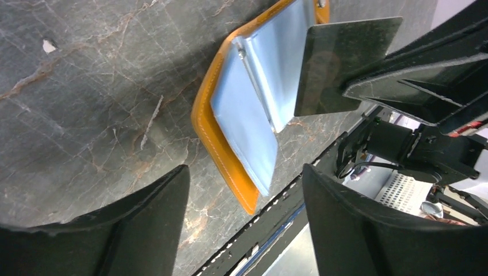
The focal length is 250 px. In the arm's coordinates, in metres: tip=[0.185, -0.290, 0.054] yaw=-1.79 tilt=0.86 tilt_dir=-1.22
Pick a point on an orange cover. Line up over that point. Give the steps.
Orange cover: pixel (205, 126)
Spot straight below the gripper: (237, 165)
Gap right in the image ≈ -0.023 m
Gap up in the image ≈ 0.035 m
Image right, in the arm's axes = (cos(yaw), sin(yaw)) = (cos(-1.79), sin(-1.79)) = (-0.217, -0.976)
Image up, in the arm's axes = (-sin(yaw), cos(yaw)) = (0.976, -0.217)
Move = gap right * image right + gap up * image up = -0.023 * (-0.217, -0.976) + 0.035 * (0.976, -0.217) = (0.039, 0.015) m
Goal = tip + move = (0.185, -0.290) + (0.039, 0.015) = (0.224, -0.275) m
Distance to move = sqrt(0.039^2 + 0.015^2) = 0.042 m
Lined up already (within 0.02 m)? 0.042 >= 0.02, so no
